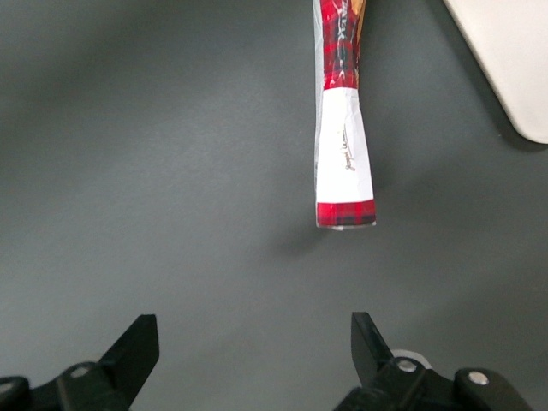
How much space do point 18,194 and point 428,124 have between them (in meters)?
0.42

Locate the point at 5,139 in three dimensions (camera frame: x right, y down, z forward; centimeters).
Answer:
(-28.0, -7.3, 34.1)

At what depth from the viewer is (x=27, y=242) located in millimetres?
361

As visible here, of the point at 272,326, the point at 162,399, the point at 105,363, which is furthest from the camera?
the point at 162,399

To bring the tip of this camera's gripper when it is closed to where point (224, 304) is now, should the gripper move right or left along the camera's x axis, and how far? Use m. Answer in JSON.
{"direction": "left", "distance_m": 0.043}

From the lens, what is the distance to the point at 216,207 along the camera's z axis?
336 mm

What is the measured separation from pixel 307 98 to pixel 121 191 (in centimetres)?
21.0

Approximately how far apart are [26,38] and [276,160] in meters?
0.27

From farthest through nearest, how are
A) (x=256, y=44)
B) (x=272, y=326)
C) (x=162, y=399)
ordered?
(x=162, y=399) > (x=272, y=326) > (x=256, y=44)

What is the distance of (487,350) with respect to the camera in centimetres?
33.9

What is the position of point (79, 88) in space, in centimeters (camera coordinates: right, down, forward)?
(-19.5, -12.0, 32.6)

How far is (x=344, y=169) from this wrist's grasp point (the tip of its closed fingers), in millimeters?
109

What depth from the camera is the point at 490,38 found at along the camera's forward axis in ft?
0.94

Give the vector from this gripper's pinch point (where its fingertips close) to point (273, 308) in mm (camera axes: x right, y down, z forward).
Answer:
(9, 52, 187)

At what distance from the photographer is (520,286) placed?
1.064ft

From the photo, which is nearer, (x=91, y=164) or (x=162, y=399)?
(x=91, y=164)

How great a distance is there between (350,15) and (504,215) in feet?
0.79

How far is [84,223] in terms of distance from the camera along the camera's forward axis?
0.35 m

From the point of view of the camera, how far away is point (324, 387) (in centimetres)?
36.3

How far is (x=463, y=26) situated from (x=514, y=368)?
33.6 centimetres

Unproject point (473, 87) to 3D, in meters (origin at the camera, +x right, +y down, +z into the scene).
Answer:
(0.178, -0.110, 0.297)

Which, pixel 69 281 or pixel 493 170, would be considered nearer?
pixel 493 170

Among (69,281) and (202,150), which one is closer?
(202,150)

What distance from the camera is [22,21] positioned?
0.32 metres

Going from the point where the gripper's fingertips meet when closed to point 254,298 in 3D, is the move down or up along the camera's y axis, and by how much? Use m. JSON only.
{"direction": "down", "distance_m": 0.041}

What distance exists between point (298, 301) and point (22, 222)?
1.014 feet

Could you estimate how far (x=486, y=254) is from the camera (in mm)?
322
